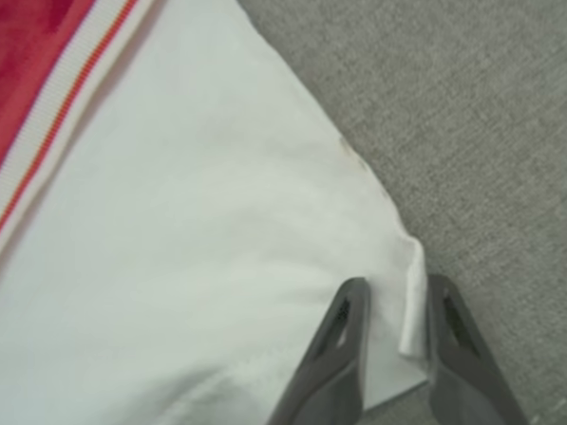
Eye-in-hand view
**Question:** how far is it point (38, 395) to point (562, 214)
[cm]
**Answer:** Estimated: 12.4 cm.

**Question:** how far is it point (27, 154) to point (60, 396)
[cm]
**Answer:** Estimated: 6.2 cm.

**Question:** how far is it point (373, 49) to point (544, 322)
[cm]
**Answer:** Estimated: 7.2 cm.

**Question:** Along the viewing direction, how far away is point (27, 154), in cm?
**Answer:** That's 13.5 cm.

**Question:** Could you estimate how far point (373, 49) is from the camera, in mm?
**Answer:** 111 mm, roughly.

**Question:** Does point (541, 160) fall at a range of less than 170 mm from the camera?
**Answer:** Yes

